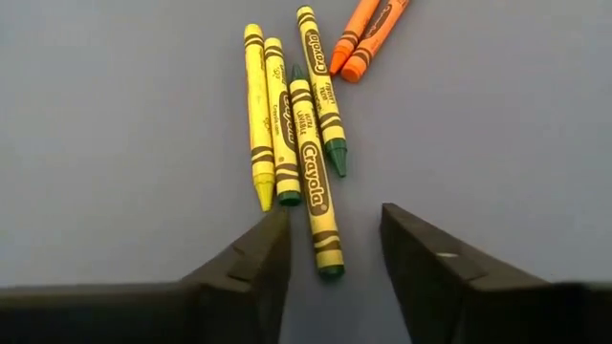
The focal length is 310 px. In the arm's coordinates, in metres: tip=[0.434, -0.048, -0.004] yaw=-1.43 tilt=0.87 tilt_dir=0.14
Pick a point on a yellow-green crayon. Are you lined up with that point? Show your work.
Yellow-green crayon: pixel (317, 192)
Spot straight below the gripper: (334, 225)
Gap right in the image ~ -0.006 m
Gap up in the image ~ 0.009 m
Image right, in the arm's axes = (cos(yaw), sin(yaw)) = (cos(-1.43), sin(-1.43)) = (0.140, -0.990)
Image up, in the arm's axes = (-sin(yaw), cos(yaw)) = (0.990, 0.140)
Move = gap right * image right + gap up * image up = -0.006 * (0.140, -0.990) + 0.009 * (0.990, 0.140) = (0.008, 0.007) m
Target = tip + move = (0.434, -0.048) + (0.008, 0.007) = (0.442, -0.041) m
Length of the move = sqrt(0.008**2 + 0.007**2) = 0.011 m
Lined up (within 0.02 m)? 0.011 < 0.02, so yes
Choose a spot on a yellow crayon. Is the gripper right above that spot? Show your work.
Yellow crayon: pixel (283, 133)
Spot straight below the gripper: (334, 225)
Gap right in the image ~ -0.019 m
Gap up in the image ~ 0.032 m
Image right, in the arm's axes = (cos(yaw), sin(yaw)) = (cos(-1.43), sin(-1.43)) = (0.140, -0.990)
Image up, in the arm's axes = (-sin(yaw), cos(yaw)) = (0.990, 0.140)
Move = gap right * image right + gap up * image up = -0.019 * (0.140, -0.990) + 0.032 * (0.990, 0.140) = (0.029, 0.023) m
Target = tip + move = (0.434, -0.048) + (0.029, 0.023) = (0.463, -0.025) m
Length of the move = sqrt(0.029**2 + 0.023**2) = 0.037 m
Lined up (within 0.02 m)? 0.037 >= 0.02, so no
